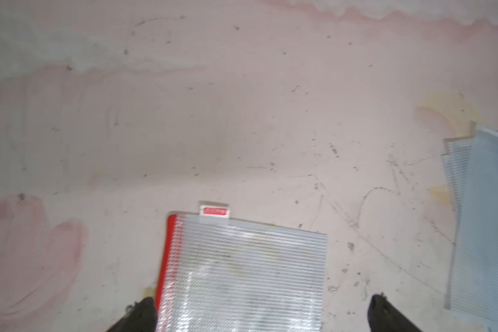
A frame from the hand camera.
Depth-wise, along the approach, the lone document bag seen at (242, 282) lies in front of the fingers by 10.0 cm.
To reach the lone document bag, the hand has to go left.
